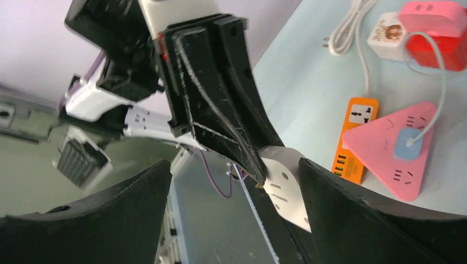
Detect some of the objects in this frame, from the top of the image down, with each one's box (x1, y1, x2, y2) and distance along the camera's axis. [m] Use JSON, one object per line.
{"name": "white cube", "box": [367, 12, 407, 62], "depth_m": 0.366}
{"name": "red plastic box", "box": [406, 30, 467, 72], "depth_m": 0.297}
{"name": "orange power strip", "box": [331, 97, 379, 184], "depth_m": 0.419}
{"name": "pink triangular block", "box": [343, 102, 437, 201], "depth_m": 0.370}

